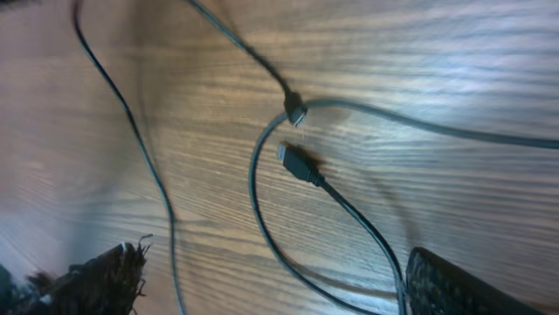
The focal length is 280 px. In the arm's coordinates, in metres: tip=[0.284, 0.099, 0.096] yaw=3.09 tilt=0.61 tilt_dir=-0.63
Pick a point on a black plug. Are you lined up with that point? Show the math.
Black plug: at (300, 163)
Spot straight below the gripper: (359, 194)
Error right in the picture ≈ -0.040 m
Error up in the picture ≈ 0.019 m
Picture right, in the arm's axes = (cos(yaw), sin(yaw)) = (cos(3.09), sin(3.09)) = (-0.999, 0.052)
Picture up, in the arm's axes = (-sin(yaw), cos(yaw)) = (-0.052, -0.999)
Move = error right × picture right + error up × picture up = -0.040 × (-0.999, 0.052) + 0.019 × (-0.052, -0.999) = (0.039, -0.021) m
Goal = tip + move = (0.284, 0.099) + (0.039, -0.021) = (0.323, 0.078) m
Length of the move = √(0.039² + (-0.021)²) = 0.044 m
Lined up (within 0.02 m)? 0.044 ≥ 0.02, so no
